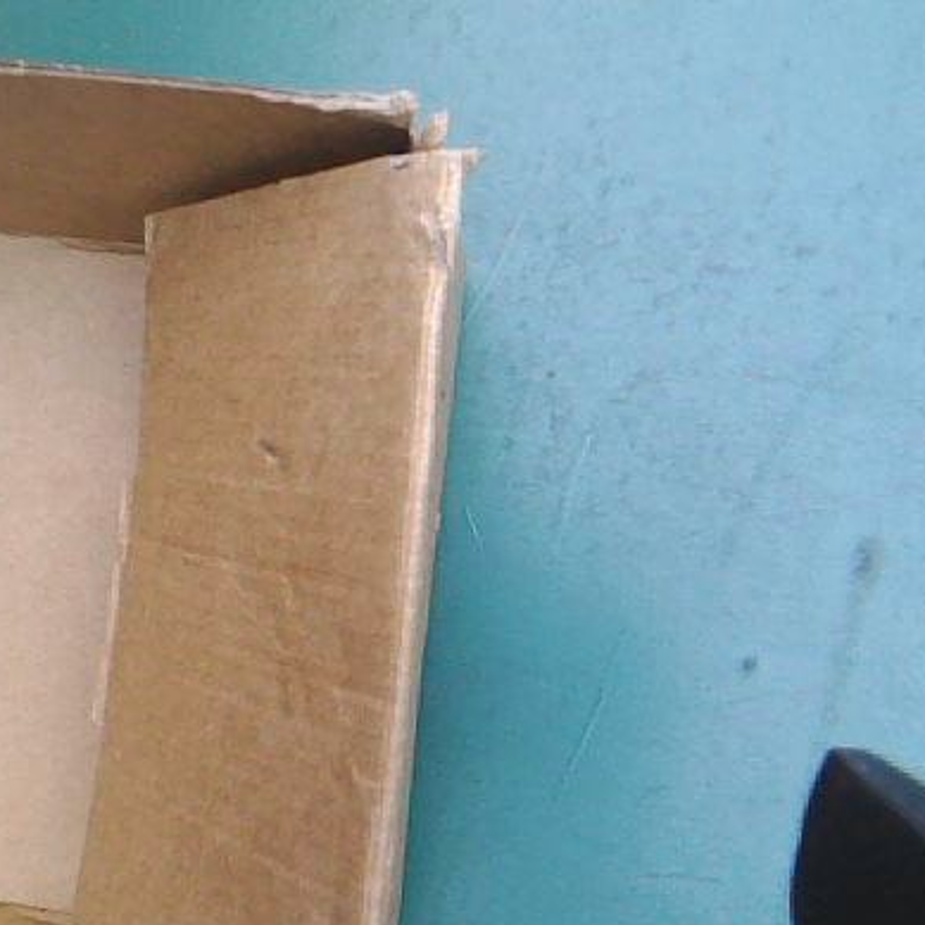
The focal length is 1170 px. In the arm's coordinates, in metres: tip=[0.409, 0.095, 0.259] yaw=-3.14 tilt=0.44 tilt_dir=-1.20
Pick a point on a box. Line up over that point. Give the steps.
Box: pixel (27, 386)
Spot straight below the gripper: (464, 676)
Error right in the image ~ -0.118 m
Error up in the image ~ 0.073 m
Image right, in the arm's axes = (cos(yaw), sin(yaw)) = (cos(-3.14), sin(-3.14)) = (-1.000, -0.002)
Image up, in the arm's axes = (-sin(yaw), cos(yaw)) = (0.002, -1.000)
Move = error right * image right + error up * image up = -0.118 * (-1.000, -0.002) + 0.073 * (0.002, -1.000) = (0.118, -0.073) m
Target = tip + move = (0.409, 0.095) + (0.118, -0.073) = (0.527, 0.022) m
Length of the move = sqrt(0.118**2 + (-0.073)**2) = 0.139 m
Lined up to begin with (within 0.02 m)? 0.139 >= 0.02, so no
